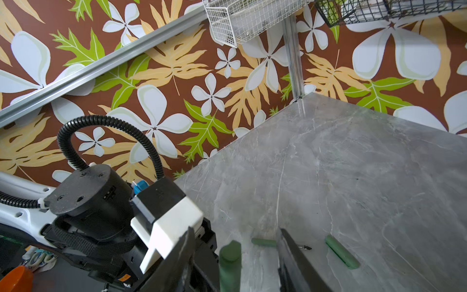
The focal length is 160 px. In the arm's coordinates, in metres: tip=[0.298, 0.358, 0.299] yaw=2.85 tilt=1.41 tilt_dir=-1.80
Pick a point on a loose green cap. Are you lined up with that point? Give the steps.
Loose green cap: pixel (342, 255)
Spot straight below the gripper: (231, 239)
Error right in the image ≈ 0.103 m
Error up in the image ≈ 0.077 m (measured in the arm's xy plane; from this camera angle, the point appears below the landing spot)
Image right, in the arm's axes = (cos(yaw), sin(yaw)) = (cos(2.85), sin(2.85)) = (-0.958, 0.287)
Image up, in the arm's axes = (-sin(yaw), cos(yaw)) = (-0.287, -0.958)
Move = error right × image right + error up × image up = 0.103 × (-0.958, 0.287) + 0.077 × (-0.287, -0.958) = (-0.121, -0.044) m
Target = tip + move = (0.298, 0.358) + (-0.121, -0.044) = (0.177, 0.314) m
Distance to move = √((-0.121)² + (-0.044)²) = 0.129 m
Lined up (within 0.02 m)? 0.129 ≥ 0.02, so no
